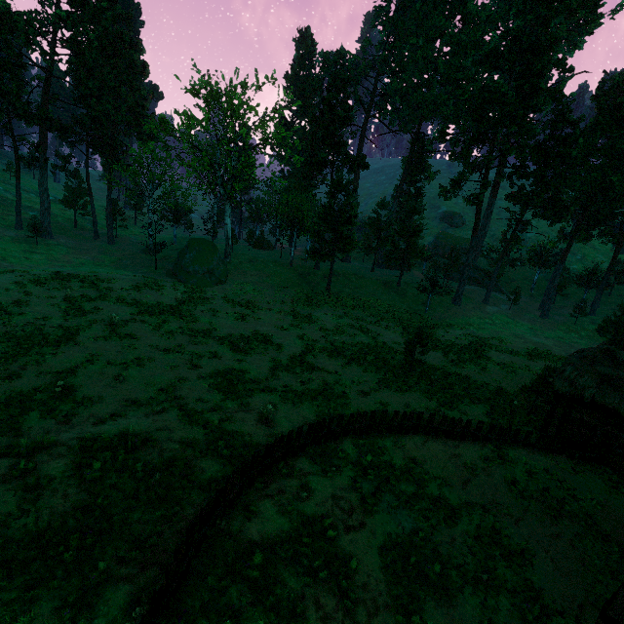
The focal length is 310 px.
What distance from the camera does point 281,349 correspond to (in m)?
23.0

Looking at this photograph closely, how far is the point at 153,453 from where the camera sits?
10062 mm

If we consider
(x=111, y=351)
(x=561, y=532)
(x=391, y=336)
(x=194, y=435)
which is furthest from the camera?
(x=391, y=336)

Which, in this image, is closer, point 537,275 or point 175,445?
point 175,445

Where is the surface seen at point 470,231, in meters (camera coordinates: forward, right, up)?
(73.56, 37.36, 18.97)

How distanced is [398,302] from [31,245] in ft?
150

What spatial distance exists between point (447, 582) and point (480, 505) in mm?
4354

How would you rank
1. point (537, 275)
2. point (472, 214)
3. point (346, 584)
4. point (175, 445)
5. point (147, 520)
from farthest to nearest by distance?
1. point (472, 214)
2. point (537, 275)
3. point (175, 445)
4. point (346, 584)
5. point (147, 520)

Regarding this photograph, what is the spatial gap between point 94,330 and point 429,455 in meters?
21.2

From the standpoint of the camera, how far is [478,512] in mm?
12992

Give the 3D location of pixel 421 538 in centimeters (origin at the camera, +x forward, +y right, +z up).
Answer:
(1142, 402, -830)

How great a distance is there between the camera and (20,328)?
18719 millimetres

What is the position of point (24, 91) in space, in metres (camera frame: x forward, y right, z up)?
(39.12, -36.01, 27.69)

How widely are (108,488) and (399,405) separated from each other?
14.1 meters

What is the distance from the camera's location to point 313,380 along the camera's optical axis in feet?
63.2

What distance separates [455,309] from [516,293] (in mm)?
10762

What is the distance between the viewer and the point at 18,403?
41.5 feet

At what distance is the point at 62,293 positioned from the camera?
2519 centimetres

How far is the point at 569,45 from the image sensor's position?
44438 millimetres

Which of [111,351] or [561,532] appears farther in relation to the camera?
[111,351]

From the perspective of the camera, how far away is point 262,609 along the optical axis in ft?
23.5

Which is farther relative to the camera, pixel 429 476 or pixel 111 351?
pixel 111 351

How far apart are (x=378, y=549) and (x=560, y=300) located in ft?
190
